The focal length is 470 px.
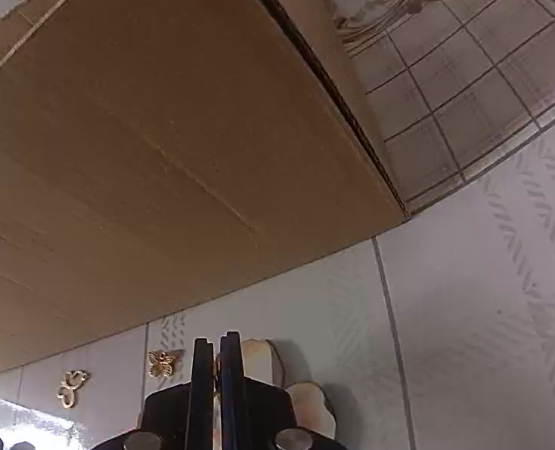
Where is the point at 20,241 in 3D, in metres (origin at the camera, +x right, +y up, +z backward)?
(-0.080, -0.005, -0.130)

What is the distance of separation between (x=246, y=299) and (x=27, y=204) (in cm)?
8.4

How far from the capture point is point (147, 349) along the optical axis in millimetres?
180

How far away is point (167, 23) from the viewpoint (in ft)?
0.27

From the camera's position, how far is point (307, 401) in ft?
0.44

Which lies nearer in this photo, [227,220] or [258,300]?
[227,220]

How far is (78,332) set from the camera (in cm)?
18.9

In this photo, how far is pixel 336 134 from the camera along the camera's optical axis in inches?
4.44

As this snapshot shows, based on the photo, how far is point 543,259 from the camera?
0.11m

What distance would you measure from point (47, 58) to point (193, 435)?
3.25 inches

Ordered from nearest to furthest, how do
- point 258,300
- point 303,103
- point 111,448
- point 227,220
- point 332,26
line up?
point 111,448, point 303,103, point 227,220, point 258,300, point 332,26

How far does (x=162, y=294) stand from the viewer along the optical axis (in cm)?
16.7

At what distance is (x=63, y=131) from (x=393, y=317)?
103 mm

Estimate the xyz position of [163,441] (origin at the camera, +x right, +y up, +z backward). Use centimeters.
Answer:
(-2.1, -4.1, -8.0)

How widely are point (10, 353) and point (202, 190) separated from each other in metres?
0.16

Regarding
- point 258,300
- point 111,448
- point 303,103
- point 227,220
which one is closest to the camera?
point 111,448

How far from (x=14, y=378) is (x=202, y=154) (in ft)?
0.65

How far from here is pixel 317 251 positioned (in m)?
0.15

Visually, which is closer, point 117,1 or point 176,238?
point 117,1

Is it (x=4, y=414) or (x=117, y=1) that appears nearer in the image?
(x=117, y=1)

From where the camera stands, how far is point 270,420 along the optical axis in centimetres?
9.0

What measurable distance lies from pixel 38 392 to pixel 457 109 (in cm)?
23.1

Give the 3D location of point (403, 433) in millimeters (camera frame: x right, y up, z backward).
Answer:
(35, -55, -113)
